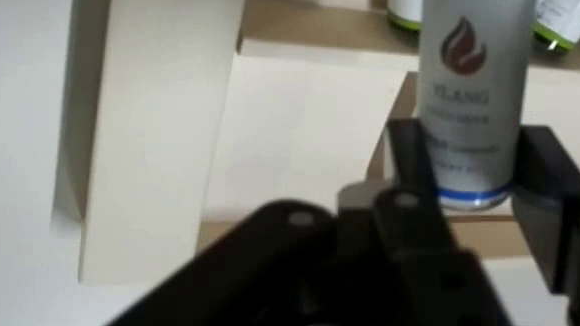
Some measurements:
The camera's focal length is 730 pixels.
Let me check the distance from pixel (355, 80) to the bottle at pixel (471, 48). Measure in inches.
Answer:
4.6
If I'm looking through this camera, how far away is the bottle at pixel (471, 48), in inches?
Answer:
5.7
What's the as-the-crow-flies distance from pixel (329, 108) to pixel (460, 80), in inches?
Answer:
4.6
